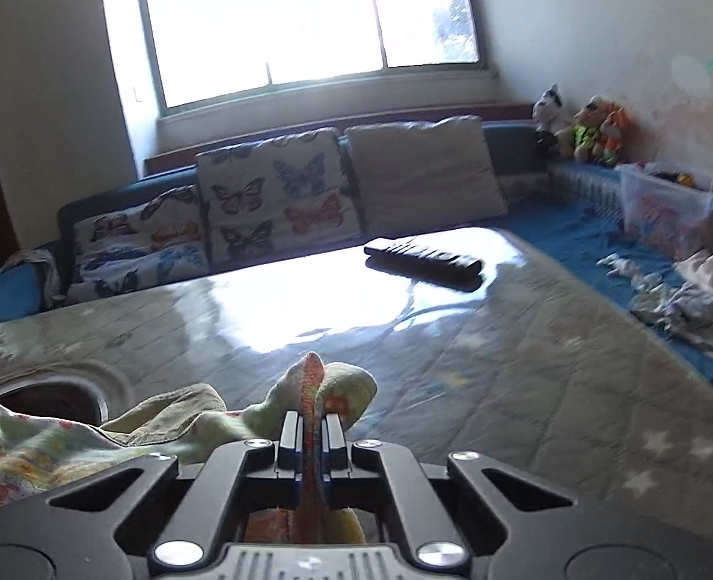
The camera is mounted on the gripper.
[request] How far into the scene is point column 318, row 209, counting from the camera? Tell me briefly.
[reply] Maybe 1.75 meters.
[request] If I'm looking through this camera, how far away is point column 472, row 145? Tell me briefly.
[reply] That's 1.78 meters.
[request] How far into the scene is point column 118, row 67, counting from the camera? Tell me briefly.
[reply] That's 1.72 meters.
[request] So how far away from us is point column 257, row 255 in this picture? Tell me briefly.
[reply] 1.72 meters from the camera.
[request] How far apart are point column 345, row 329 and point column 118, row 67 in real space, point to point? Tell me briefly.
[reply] Best guess: 2.03 meters.
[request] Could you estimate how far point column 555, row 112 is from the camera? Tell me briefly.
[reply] Depth: 1.86 meters.
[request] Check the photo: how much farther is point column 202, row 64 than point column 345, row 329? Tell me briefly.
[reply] About 1.96 meters.
